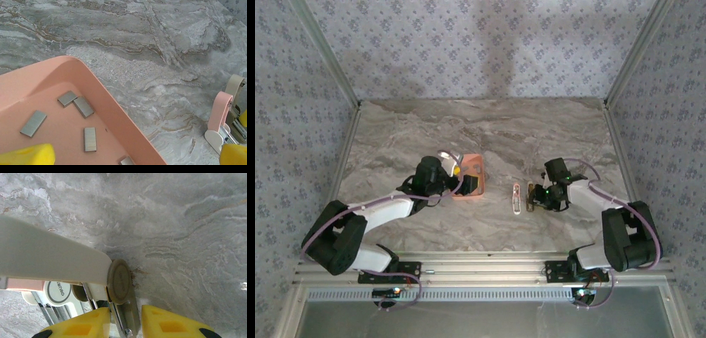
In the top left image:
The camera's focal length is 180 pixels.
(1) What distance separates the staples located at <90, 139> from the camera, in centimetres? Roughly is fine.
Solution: 20 cm.
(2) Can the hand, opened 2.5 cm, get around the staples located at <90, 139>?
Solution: Yes.
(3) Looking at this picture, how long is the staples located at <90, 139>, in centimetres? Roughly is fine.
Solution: 3 cm.
